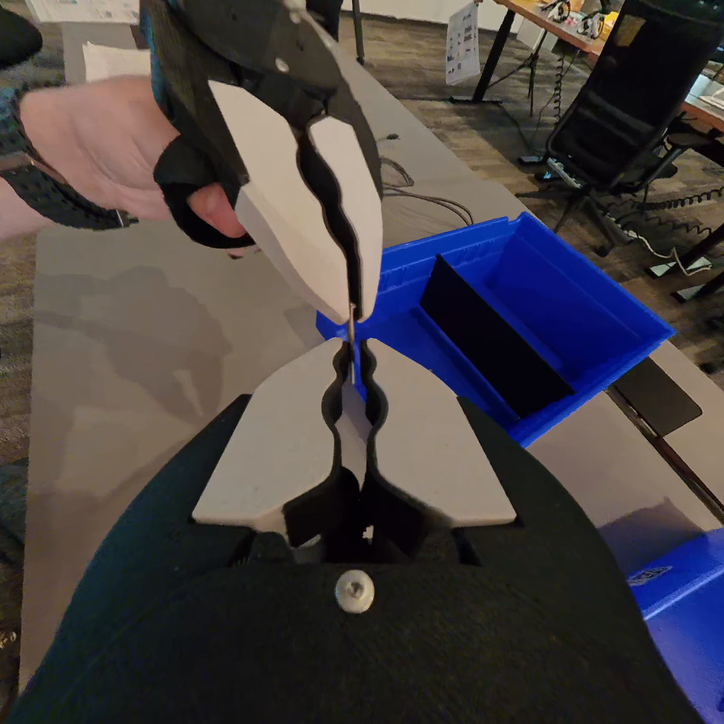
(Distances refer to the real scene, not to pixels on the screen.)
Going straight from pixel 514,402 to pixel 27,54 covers 2.05 m.
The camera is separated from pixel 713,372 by 1.57 m.
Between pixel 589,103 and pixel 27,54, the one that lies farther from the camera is pixel 589,103.
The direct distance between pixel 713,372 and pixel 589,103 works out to 1.41 m.
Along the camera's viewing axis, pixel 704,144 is 1.52 m out.
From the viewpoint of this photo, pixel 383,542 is 0.26 m away.
